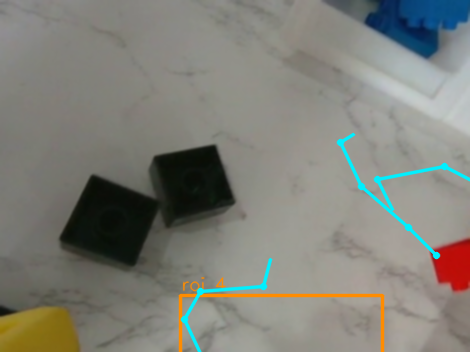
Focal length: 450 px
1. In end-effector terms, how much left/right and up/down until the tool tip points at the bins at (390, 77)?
53 millimetres right; 1 millimetre up
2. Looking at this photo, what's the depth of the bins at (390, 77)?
273 millimetres
